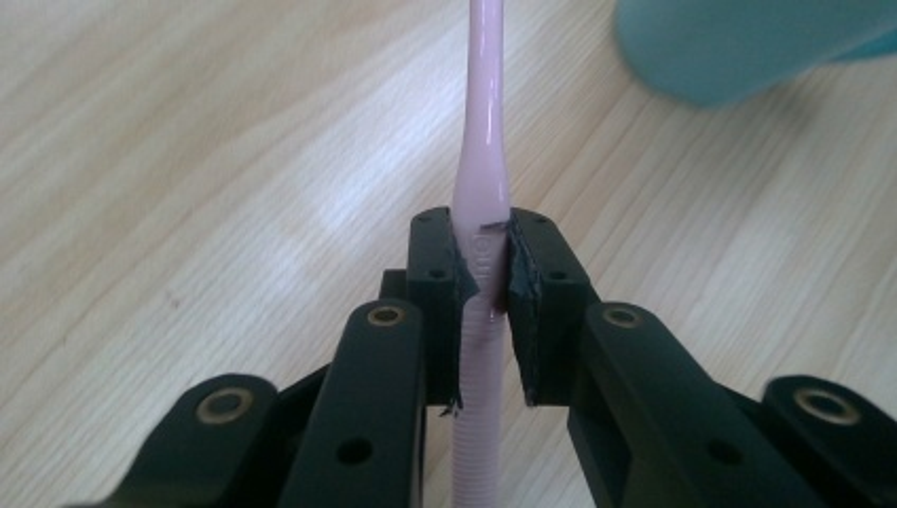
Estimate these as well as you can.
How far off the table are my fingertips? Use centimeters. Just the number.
6.5
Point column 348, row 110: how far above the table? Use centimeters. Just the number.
0.0
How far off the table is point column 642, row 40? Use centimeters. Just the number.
1.8
